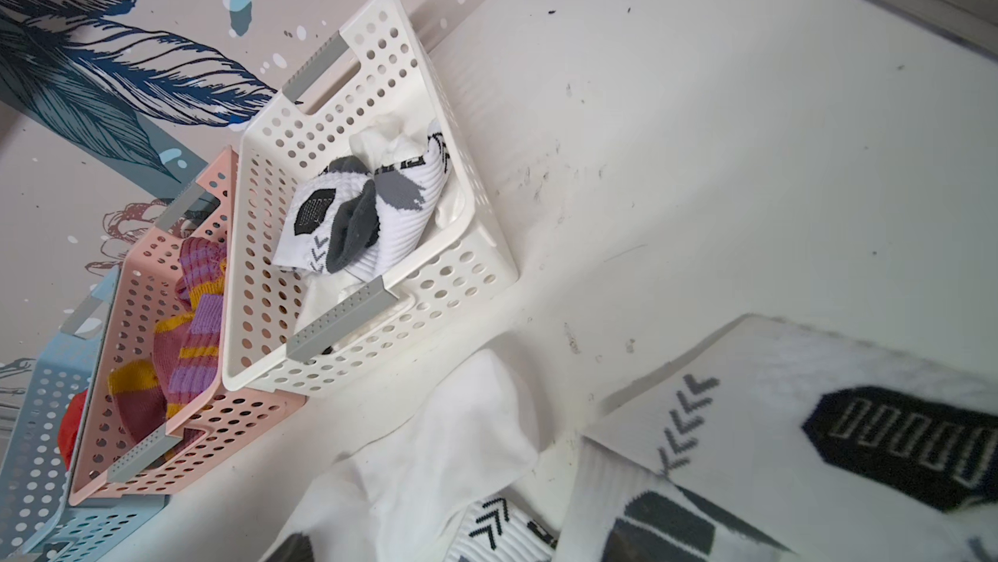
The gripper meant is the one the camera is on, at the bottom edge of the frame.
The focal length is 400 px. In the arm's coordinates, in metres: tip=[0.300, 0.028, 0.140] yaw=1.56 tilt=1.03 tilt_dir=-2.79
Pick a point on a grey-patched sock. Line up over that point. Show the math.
Grey-patched sock: pixel (584, 528)
Going straight down, the gripper lands at: (577, 550)
Error right in the image ≈ 0.005 m
Error up in the image ≈ 0.009 m
Image right, in the arm's axes = (cos(yaw), sin(yaw)) = (cos(1.56), sin(1.56)) = (0.011, 1.000)
Image up, in the arm's axes = (-sin(yaw), cos(yaw)) = (-1.000, 0.011)
Move = error right × image right + error up × image up = 0.005 × (0.011, 1.000) + 0.009 × (-1.000, 0.011) = (-0.009, 0.005) m
Goal = tip + move = (0.300, 0.028) + (-0.009, 0.005) = (0.291, 0.033) m
Distance to move = √((-0.009)² + 0.005²) = 0.010 m
Lined up already (within 0.02 m)? 0.010 < 0.02, so yes
